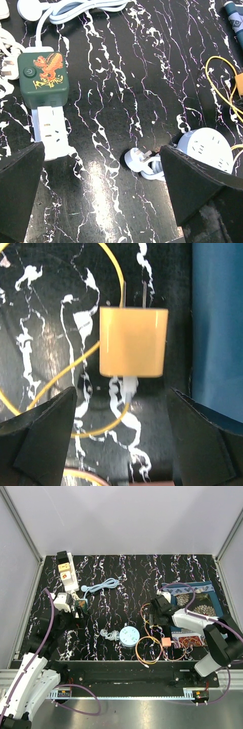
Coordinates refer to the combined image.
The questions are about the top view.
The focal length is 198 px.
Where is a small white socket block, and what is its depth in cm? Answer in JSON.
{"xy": [52, 134], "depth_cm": 22.5}
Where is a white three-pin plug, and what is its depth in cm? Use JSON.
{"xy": [138, 156], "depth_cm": 30.9}
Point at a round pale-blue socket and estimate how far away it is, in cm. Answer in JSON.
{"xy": [206, 149], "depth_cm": 33.5}
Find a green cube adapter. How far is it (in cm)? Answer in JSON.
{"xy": [42, 79], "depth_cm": 23.4}
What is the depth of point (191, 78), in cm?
40.3
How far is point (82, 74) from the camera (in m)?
0.34
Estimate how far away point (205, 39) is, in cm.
43.9
